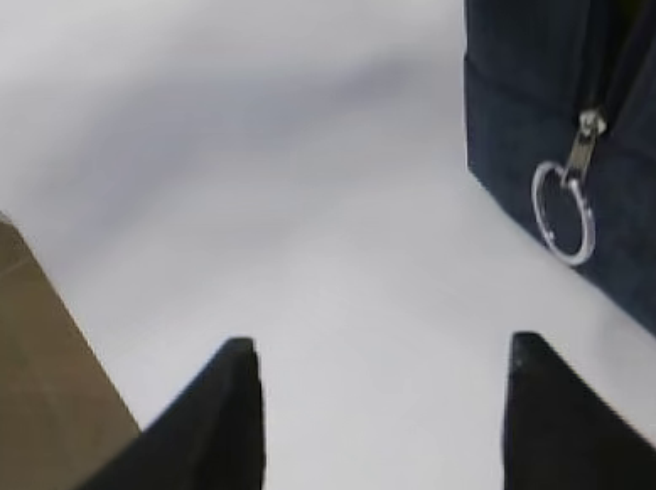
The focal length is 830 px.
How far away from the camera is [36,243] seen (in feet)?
1.11

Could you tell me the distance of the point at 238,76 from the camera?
36.4 centimetres

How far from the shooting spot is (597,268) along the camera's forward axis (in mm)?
265

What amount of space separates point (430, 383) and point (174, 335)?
0.09 meters

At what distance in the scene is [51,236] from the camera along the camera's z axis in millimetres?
337

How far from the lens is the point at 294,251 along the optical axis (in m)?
0.31

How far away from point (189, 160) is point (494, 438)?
16.9 centimetres

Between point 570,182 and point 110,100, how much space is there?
21.9cm

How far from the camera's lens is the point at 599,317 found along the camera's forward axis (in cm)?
26.9

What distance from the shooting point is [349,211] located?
31.4cm

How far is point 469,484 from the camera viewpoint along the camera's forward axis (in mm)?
251

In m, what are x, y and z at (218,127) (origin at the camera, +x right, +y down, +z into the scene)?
(-0.046, -0.050, 0.351)

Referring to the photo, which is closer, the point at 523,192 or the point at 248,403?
the point at 248,403

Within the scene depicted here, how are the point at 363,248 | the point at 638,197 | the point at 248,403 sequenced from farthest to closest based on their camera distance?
the point at 363,248 → the point at 638,197 → the point at 248,403

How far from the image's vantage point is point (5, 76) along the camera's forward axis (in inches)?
15.48

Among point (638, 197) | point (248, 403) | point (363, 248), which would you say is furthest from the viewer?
point (363, 248)

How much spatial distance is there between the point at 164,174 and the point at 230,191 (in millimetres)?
31

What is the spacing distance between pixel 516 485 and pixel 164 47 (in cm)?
31.8

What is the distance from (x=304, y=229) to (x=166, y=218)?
5.7cm

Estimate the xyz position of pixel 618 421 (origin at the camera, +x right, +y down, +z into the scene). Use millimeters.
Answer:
(32, 20, 91)

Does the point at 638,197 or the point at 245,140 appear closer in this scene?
the point at 638,197

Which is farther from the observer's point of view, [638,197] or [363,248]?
[363,248]

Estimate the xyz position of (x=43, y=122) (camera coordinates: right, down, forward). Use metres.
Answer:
(-0.125, -0.054, 0.373)
